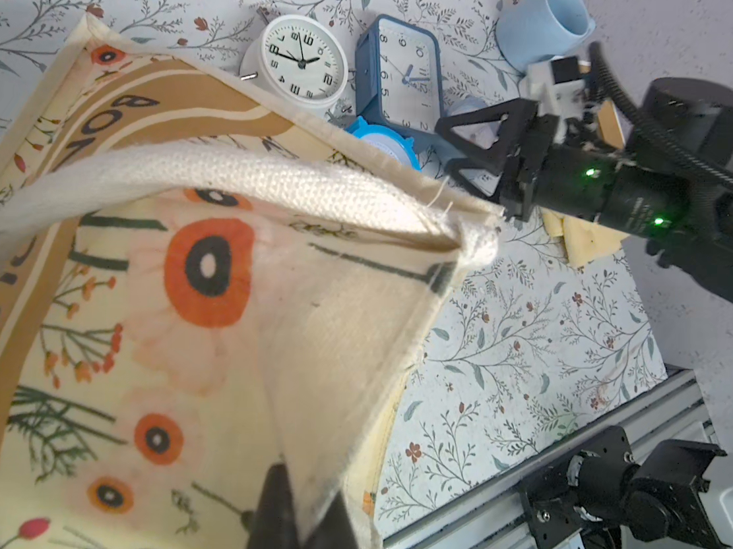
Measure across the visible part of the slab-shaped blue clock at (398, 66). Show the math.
Actual span ≈ 13.4 cm
Endpoints: (398, 19), (398, 130)
Span in pixels = 130 − 19 = 111 px
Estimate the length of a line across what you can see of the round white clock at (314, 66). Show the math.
Actual span ≈ 9.9 cm
Endpoints: (258, 38), (346, 83)
Span in pixels = √((346 − 258)² + (83 − 38)²) = 99 px
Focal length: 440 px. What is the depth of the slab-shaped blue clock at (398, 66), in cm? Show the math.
Distance = focal length × actual span ÷ span in pixels = 440 × 13.4 ÷ 111 = 53.1 cm
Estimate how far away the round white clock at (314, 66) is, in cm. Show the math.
Distance = focal length × actual span ÷ span in pixels = 440 × 9.9 ÷ 99 = 44.0 cm
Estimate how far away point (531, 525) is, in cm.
48.3
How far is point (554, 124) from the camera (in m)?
0.370
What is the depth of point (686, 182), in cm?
33.4
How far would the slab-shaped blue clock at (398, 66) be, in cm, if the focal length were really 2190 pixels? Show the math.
Distance = focal length × actual span ÷ span in pixels = 2190 × 13.4 ÷ 111 = 264.4 cm
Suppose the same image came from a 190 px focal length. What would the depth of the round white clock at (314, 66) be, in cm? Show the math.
Distance = focal length × actual span ÷ span in pixels = 190 × 9.9 ÷ 99 = 19.0 cm
